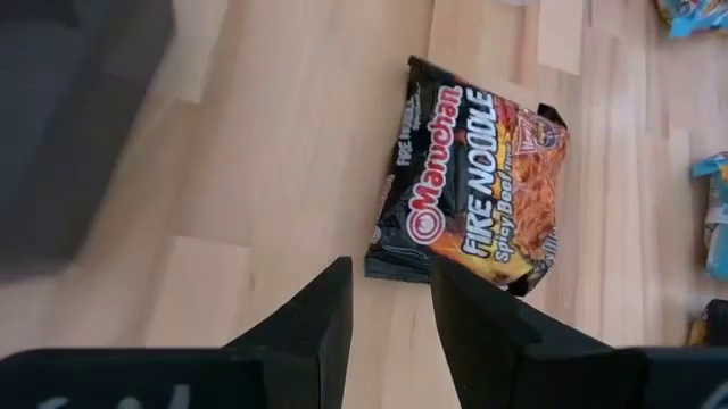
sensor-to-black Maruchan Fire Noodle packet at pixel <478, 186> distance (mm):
221
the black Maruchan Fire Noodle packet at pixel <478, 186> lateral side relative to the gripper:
right
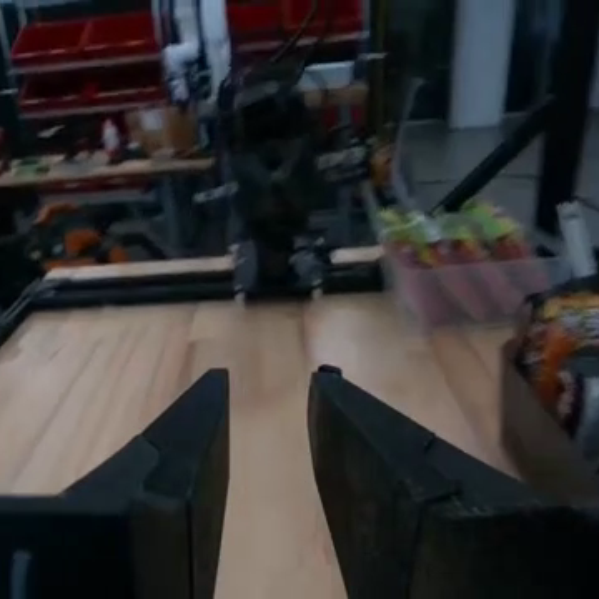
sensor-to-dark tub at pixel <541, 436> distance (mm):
359
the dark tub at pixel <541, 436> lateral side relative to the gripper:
right
